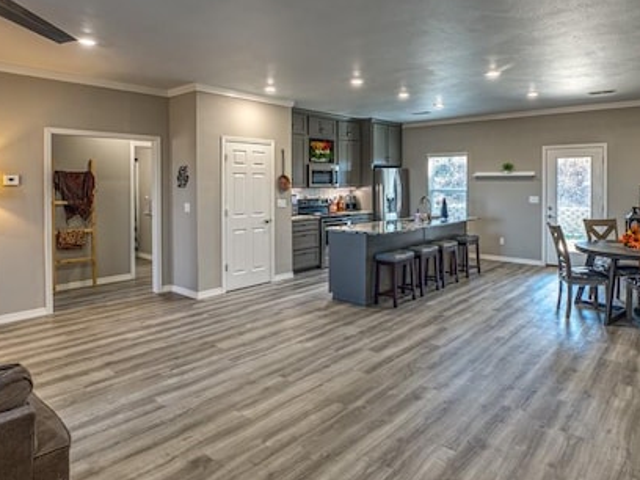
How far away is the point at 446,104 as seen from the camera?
718 cm

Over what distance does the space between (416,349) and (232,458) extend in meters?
2.00

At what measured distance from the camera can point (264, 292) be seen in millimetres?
6565

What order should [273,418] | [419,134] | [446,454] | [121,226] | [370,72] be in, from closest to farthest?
[446,454] < [273,418] < [370,72] < [121,226] < [419,134]

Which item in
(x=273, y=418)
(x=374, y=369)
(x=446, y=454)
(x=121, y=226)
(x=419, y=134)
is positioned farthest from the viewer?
(x=419, y=134)

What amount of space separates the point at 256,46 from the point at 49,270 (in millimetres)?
3552

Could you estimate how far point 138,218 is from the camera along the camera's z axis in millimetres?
9561

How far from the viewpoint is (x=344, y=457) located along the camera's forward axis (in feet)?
8.46

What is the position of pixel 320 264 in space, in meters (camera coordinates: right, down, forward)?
(0.06, 0.41, 8.24)

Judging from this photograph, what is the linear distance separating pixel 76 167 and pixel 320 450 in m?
6.24

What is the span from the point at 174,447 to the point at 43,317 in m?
3.68

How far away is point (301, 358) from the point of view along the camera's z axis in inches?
159

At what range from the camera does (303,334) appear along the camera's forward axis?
467 cm

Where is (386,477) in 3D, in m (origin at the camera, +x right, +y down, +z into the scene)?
(0.34, 1.18, 2.38)

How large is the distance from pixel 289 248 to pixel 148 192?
3.51 meters

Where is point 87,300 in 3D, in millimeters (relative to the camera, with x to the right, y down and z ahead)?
(-2928, 756, 6544)

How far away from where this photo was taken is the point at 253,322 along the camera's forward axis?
5171mm

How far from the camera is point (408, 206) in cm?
967

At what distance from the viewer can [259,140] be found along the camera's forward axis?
6.91 m

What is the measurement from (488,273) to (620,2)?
4.91 m

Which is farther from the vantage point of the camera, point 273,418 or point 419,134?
point 419,134

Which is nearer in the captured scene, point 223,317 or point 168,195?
point 223,317
